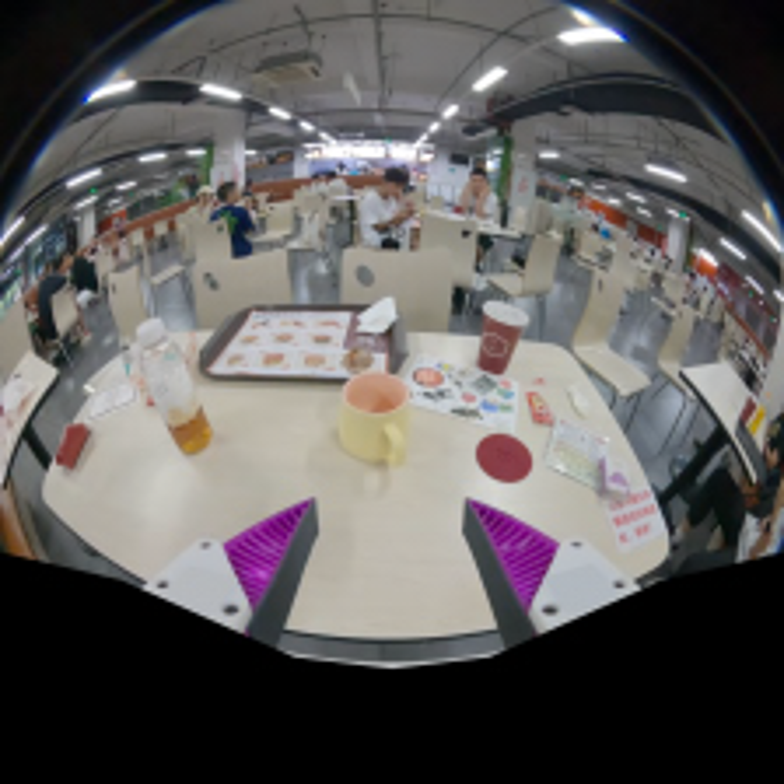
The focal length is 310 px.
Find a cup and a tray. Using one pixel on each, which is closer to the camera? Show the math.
Cup: pixel (372, 414), depth ≈ 35.5 cm
Tray: pixel (393, 344), depth ≈ 60.5 cm
Compare the depths: 35.5 < 60.5
Answer: cup
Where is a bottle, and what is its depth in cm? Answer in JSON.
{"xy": [166, 369], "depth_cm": 30.2}
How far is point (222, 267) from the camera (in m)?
0.804
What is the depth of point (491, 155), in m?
5.424
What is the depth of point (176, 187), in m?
4.737
